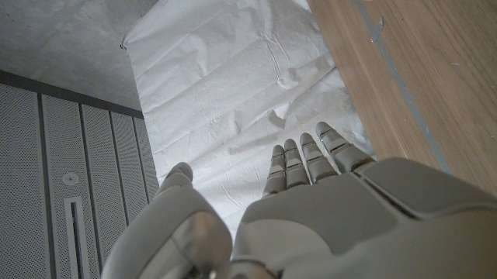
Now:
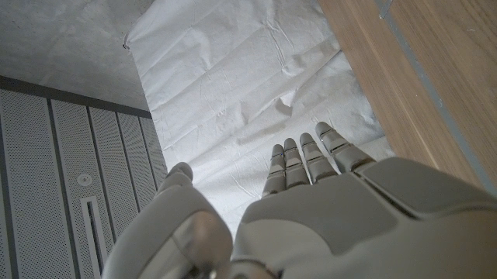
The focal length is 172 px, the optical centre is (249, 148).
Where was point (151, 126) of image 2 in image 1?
[145, 128]
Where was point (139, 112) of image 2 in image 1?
[133, 113]
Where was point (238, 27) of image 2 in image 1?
[236, 37]
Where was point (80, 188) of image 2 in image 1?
[65, 188]
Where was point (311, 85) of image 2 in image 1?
[304, 99]
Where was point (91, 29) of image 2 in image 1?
[88, 27]
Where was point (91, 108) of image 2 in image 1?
[83, 105]
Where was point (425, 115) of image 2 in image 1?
[413, 140]
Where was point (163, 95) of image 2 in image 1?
[157, 98]
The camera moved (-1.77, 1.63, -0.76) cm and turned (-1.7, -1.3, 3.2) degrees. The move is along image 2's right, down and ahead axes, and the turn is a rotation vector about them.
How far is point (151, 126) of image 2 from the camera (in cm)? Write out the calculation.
Same point in image 1: (145, 128)
Lens distortion: small
With the camera's turn undone = (145, 128) rotated by (1.7, 1.3, -3.2) degrees = (149, 129)
Shift in y = 129 − 126 = 3 px, too small to triangulate
Depth by eye ≈ 171.0 cm
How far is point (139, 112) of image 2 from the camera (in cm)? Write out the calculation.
Same point in image 1: (133, 113)
Lens distortion: small
With the camera's turn undone = (133, 113) rotated by (1.7, 1.3, -3.2) degrees = (136, 115)
Shift in x = 136 − 139 = -3 px, too small to triangulate
Depth by eye ≈ 164.7 cm
